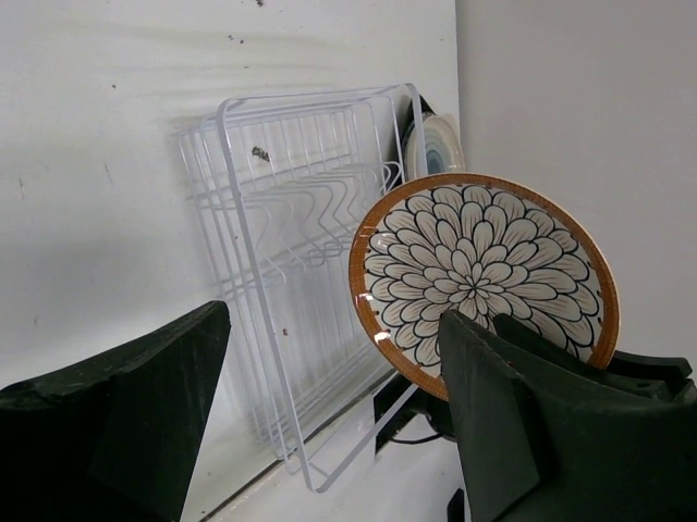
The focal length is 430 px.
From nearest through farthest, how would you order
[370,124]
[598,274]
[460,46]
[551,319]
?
[598,274] < [551,319] < [370,124] < [460,46]

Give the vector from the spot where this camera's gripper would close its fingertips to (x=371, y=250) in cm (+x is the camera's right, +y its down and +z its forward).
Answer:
(2.6, -2.9, 21.1)

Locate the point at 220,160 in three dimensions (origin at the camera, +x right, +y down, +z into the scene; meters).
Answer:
(-0.136, -0.111, 0.453)

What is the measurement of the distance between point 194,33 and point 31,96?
166 mm

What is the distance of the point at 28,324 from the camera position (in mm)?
329

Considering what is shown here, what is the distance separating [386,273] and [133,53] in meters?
0.295

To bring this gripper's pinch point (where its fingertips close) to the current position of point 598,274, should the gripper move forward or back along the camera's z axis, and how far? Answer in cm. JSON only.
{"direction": "forward", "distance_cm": 12.8}

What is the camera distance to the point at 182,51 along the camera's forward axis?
40.9 cm

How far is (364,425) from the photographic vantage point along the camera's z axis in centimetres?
70.1

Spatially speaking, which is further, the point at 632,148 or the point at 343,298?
the point at 632,148

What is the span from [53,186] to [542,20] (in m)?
0.830

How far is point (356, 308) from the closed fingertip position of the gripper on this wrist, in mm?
230

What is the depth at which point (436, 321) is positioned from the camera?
375 mm

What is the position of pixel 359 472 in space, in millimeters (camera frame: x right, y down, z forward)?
(19, 347, 711)

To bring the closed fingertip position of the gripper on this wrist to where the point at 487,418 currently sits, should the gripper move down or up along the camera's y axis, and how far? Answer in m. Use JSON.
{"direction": "down", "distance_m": 0.018}

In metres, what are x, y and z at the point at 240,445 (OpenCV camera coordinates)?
(-0.129, 0.214, 0.505)

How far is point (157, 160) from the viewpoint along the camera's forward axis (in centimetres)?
39.9

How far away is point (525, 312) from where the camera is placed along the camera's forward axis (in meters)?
0.328

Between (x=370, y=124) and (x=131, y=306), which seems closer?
(x=131, y=306)

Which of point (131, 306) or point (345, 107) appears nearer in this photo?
point (131, 306)

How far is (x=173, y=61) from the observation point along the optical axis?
1.321 feet

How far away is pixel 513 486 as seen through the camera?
0.262ft

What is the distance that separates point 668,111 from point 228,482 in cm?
85.6

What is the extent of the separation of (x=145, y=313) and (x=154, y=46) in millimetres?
247

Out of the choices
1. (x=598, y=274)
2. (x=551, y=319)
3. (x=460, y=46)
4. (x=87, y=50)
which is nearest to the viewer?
(x=598, y=274)

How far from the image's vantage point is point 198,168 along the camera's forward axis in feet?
1.422

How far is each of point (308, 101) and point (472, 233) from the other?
327 mm
